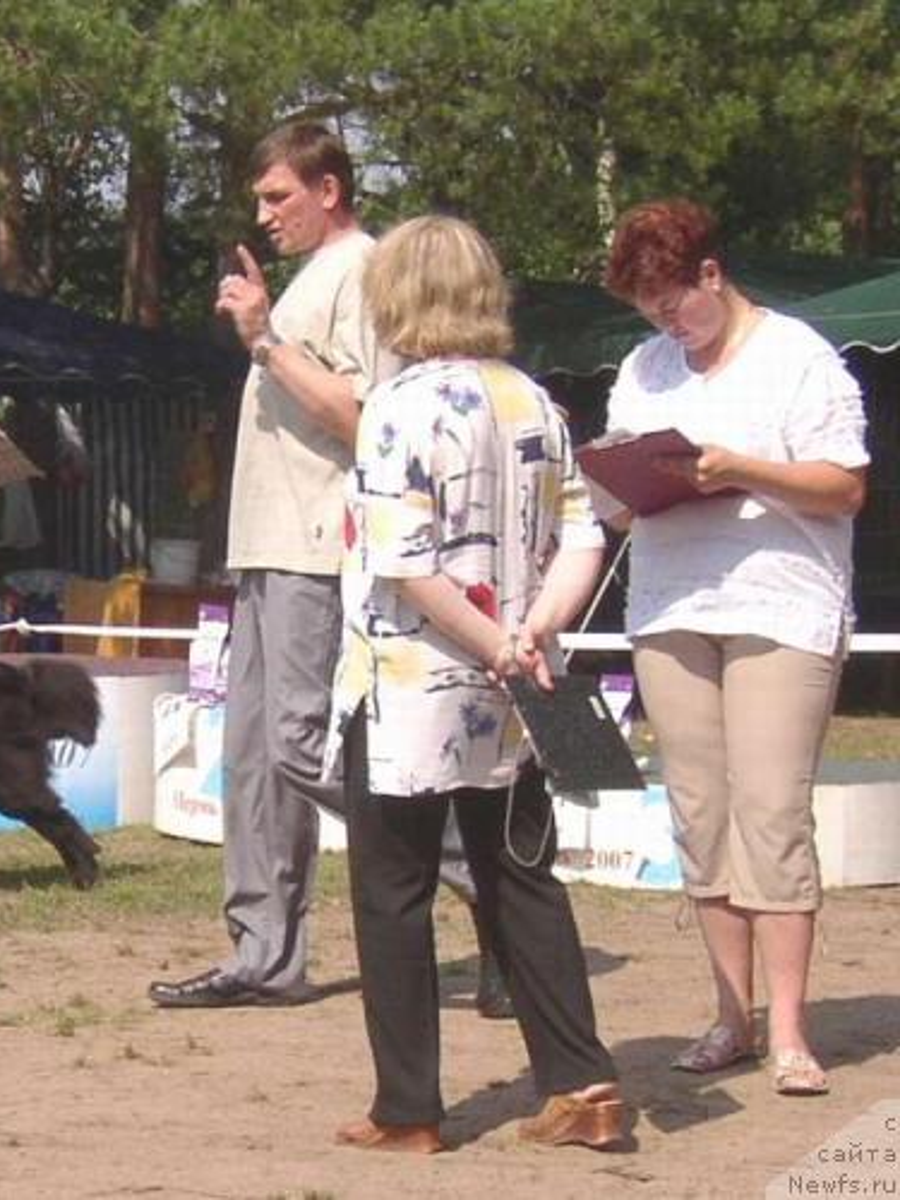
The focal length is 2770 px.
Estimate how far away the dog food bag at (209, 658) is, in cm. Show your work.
Endpoints: (213, 602), (205, 701)
Physical size ≈ 36.0 cm
Size in pixels = √((213 - 205)² + (701 - 602)²) = 99 px
Depth = focal length · physical size / size in pixels = 2770 · 36.0 / 99 = 1007.3 cm
